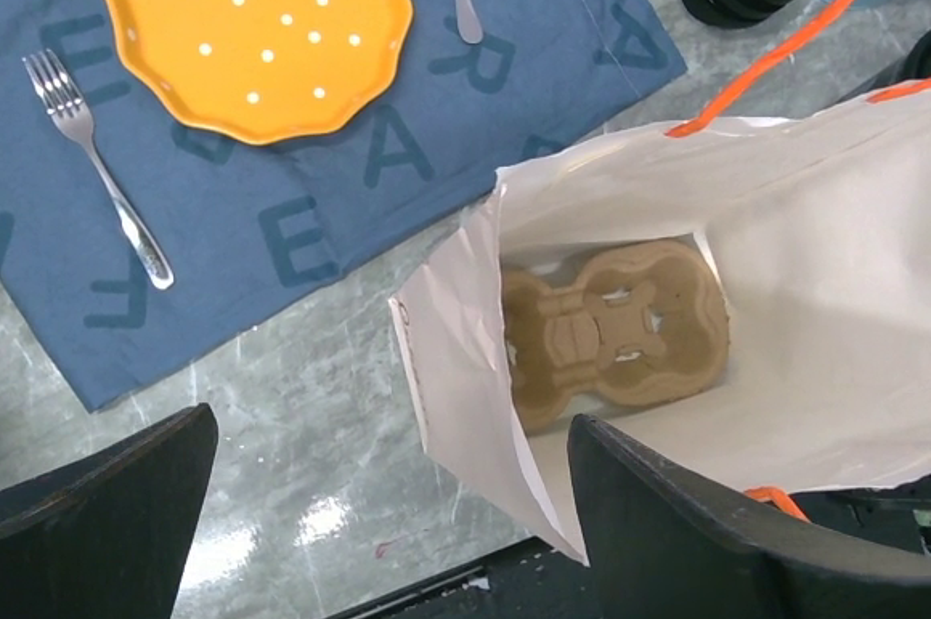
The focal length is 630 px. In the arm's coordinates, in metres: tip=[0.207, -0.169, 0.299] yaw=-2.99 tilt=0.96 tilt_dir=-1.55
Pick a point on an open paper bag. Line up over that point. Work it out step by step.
Open paper bag: at (803, 231)
Spot straight below the gripper: (332, 400)
Gap right in the picture ≈ 0.237 m
Gap up in the picture ≈ 0.093 m
Picture right, in the arm's axes = (cos(yaw), sin(yaw)) = (cos(-2.99), sin(-2.99)) = (-0.989, -0.151)
Picture up, in the arm's axes = (-sin(yaw), cos(yaw)) = (0.151, -0.989)
Move = gap right * picture right + gap up * picture up = 0.237 * (-0.989, -0.151) + 0.093 * (0.151, -0.989) = (-0.220, -0.128) m
Target = tip + move = (0.207, -0.169) + (-0.220, -0.128) = (-0.013, -0.297) m
Length of the move = sqrt((-0.220)^2 + (-0.128)^2) = 0.255 m
Lined up already (within 0.02 m)? 0.255 >= 0.02, so no
